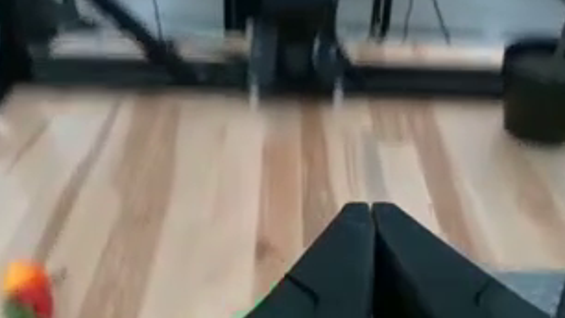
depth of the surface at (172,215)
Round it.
About 23 inches.

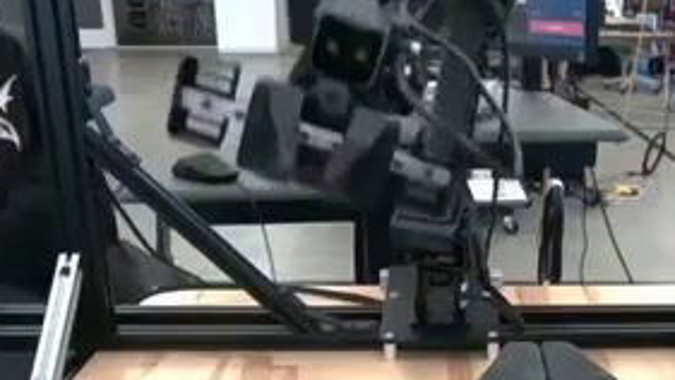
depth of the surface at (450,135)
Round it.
About 20 inches.

